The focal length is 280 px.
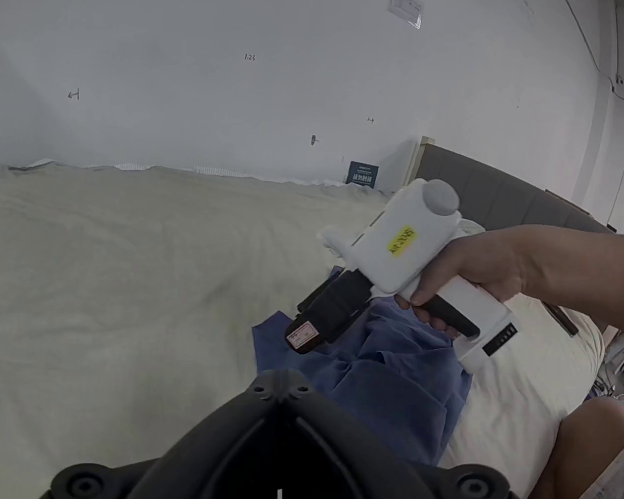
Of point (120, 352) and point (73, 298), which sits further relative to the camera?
point (73, 298)

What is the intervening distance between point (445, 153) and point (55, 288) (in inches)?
56.28

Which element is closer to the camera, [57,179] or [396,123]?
[57,179]

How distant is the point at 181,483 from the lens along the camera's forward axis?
0.043m

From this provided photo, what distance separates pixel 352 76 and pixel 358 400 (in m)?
1.218

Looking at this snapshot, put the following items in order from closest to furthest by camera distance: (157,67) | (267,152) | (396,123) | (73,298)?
(73,298) → (157,67) → (267,152) → (396,123)

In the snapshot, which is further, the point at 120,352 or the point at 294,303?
the point at 294,303

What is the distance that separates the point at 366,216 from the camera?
86.0 cm

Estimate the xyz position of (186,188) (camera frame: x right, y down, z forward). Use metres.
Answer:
(-0.334, -0.164, 0.690)

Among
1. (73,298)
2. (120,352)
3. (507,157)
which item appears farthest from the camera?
(507,157)

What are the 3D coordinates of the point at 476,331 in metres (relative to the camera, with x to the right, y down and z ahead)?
(0.159, 0.078, 0.237)

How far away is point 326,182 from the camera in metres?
1.163

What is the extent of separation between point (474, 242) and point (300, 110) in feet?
3.347

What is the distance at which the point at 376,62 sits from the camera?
3.522 ft

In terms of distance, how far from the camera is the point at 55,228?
1.211ft

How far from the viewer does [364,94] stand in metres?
1.134

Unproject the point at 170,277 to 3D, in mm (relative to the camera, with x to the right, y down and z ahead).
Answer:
(-205, 42, 375)

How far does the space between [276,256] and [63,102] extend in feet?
3.170

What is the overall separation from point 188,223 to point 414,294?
458mm

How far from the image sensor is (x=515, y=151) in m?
1.839

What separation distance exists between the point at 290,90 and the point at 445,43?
3.137ft

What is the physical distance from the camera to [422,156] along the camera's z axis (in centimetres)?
131.5

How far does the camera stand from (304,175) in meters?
1.213
